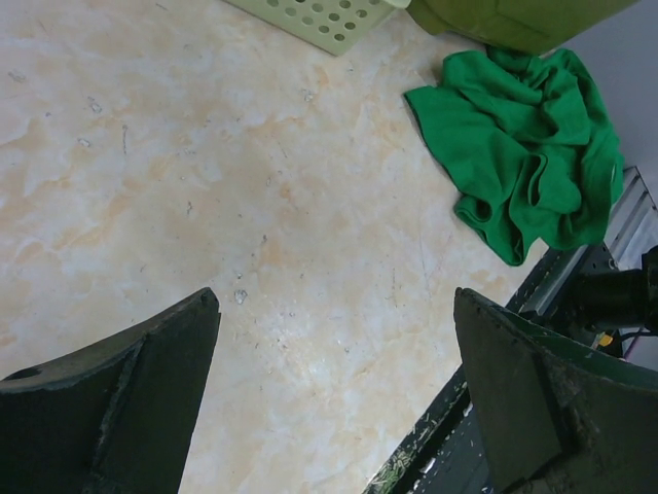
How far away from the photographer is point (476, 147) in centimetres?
41.0

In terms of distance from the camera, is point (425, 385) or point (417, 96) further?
point (417, 96)

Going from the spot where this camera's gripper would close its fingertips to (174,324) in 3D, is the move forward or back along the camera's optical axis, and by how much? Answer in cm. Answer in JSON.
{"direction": "back", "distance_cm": 4.0}

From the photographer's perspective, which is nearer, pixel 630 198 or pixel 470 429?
pixel 470 429

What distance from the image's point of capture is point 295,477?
25.9cm

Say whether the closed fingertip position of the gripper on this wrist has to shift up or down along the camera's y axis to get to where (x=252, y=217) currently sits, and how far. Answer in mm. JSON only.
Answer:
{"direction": "up", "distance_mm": 40}

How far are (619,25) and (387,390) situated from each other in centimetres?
60.3

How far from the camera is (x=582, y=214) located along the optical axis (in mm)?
469

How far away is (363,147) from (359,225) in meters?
0.071

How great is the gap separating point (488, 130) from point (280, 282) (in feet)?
0.941

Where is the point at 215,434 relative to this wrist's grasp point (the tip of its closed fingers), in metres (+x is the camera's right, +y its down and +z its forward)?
(-0.072, 0.093, 0.090)

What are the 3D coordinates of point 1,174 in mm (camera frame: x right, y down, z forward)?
(-175, -39, 209)

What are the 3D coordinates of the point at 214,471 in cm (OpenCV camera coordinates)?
(-7.1, 13.2, 23.4)

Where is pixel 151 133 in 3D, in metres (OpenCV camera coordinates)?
(-0.116, -0.073, 0.254)

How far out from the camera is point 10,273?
20.3 cm

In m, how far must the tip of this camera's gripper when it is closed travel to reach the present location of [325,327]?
0.148

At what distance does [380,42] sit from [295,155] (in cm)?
16.5

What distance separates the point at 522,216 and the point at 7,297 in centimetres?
42.3

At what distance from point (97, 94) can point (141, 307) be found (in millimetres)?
132

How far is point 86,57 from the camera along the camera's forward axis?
24.2 centimetres

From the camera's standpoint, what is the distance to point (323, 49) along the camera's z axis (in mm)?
343

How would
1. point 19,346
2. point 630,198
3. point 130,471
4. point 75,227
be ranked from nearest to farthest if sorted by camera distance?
1. point 130,471
2. point 19,346
3. point 75,227
4. point 630,198

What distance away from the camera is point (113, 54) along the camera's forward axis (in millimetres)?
251

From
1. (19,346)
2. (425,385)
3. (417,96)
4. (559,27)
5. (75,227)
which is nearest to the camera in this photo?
(19,346)

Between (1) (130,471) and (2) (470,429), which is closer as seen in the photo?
(1) (130,471)

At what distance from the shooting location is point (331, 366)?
0.945 feet

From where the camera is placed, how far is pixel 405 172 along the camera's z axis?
366mm
